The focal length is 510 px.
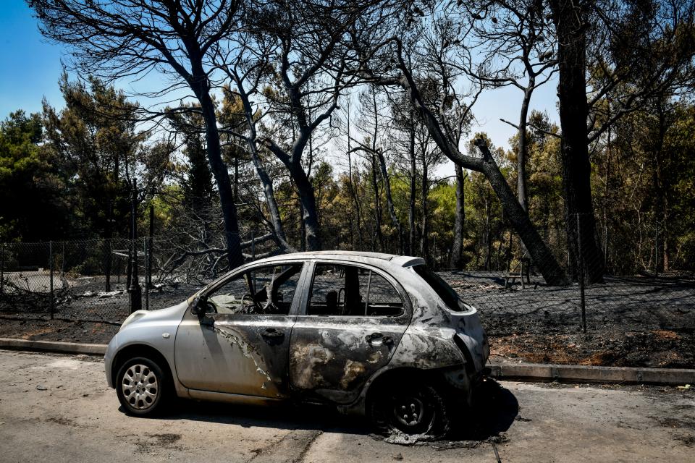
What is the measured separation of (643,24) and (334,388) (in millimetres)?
8266

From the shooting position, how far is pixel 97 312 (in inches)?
498

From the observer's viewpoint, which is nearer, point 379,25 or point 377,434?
point 377,434

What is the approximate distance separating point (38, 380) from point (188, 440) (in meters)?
3.80

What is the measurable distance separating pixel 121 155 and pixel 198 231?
22.4 meters

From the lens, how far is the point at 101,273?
23672mm

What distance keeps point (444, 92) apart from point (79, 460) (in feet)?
69.9

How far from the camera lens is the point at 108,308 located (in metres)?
13.2

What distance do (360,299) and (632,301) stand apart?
26.9ft

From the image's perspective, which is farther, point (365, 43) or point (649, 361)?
point (365, 43)

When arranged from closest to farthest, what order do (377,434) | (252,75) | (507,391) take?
(377,434) → (507,391) → (252,75)

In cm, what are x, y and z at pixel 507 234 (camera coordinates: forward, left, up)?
(4719, -1498, -24)

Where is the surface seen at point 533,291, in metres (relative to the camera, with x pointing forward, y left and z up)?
(13.20, -4.87, -1.58)

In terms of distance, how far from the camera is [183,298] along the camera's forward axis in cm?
1445

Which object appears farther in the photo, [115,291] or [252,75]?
[252,75]

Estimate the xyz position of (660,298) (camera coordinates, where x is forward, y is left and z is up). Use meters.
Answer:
(11.01, -6.82, -1.46)

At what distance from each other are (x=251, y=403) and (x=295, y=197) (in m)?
34.3

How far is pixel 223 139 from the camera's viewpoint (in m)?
33.9

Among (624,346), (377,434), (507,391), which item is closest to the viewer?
(377,434)

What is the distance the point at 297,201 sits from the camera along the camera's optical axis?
39.8 meters

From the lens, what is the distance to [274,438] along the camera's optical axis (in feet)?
15.2

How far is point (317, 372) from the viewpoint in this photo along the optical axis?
15.1 feet

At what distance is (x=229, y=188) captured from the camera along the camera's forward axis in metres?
18.8
